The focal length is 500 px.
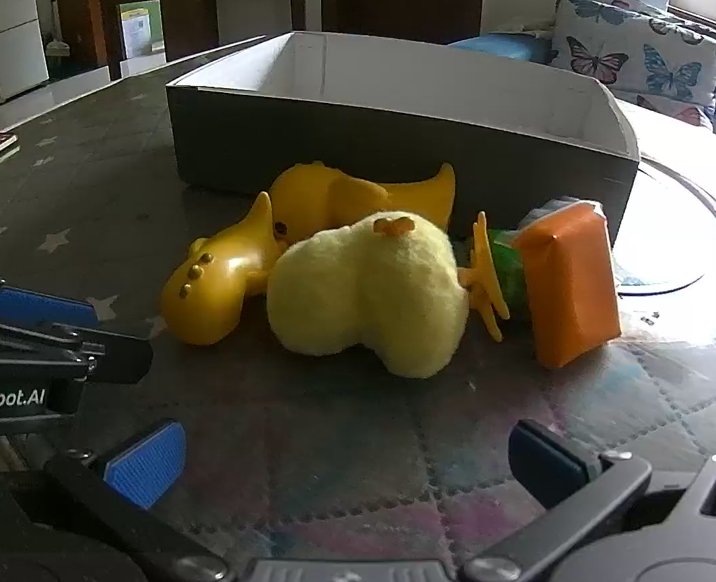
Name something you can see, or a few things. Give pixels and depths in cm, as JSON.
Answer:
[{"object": "fluffy pale-yellow plush chick", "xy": [373, 294], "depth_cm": 18.3}, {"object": "orange block", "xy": [572, 284], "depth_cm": 18.9}]

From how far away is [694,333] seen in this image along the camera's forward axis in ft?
0.731

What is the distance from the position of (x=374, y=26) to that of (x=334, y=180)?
2568 millimetres

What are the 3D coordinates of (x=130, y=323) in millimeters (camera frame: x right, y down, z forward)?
(-109, 16, 223)

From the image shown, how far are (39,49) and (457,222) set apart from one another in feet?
14.610

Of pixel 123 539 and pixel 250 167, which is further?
pixel 250 167

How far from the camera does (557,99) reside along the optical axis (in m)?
0.380

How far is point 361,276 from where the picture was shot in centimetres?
18.5

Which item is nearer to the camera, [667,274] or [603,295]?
[603,295]

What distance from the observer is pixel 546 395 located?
194mm

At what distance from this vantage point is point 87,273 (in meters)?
0.254

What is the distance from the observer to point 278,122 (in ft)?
0.884

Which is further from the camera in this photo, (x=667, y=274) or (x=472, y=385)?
(x=667, y=274)

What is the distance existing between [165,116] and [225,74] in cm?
15.3

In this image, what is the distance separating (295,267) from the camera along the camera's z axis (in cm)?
19.0

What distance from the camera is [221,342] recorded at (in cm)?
21.5

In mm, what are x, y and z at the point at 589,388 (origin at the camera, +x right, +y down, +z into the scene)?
(99, 41, 196)

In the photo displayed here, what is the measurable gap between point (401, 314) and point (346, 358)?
0.136 ft
